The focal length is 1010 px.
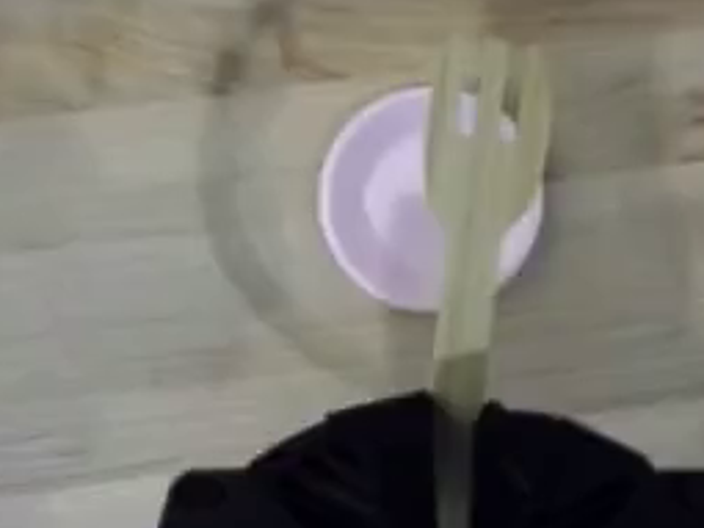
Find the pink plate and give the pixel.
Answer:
(376, 205)

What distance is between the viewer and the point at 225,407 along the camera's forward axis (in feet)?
1.250

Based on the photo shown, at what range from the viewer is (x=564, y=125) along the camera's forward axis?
0.365m

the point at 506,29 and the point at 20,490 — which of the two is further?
the point at 20,490

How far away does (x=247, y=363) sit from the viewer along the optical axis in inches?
14.89

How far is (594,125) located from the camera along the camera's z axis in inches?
14.36

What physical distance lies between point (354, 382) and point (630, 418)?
0.353ft

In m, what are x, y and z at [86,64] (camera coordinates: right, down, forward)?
(-0.090, -0.068, 0.363)

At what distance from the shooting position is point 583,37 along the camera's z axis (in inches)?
14.19

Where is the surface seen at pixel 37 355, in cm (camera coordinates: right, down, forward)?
(-11.4, 3.4, 37.8)

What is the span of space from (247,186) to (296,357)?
65 millimetres

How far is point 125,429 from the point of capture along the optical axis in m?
0.382

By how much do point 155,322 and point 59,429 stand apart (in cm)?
5.5

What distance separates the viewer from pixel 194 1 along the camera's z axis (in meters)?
0.360

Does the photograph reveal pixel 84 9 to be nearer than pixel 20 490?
Yes

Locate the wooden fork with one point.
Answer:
(476,217)

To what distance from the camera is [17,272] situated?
0.374 meters

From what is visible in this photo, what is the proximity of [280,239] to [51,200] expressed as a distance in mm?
81
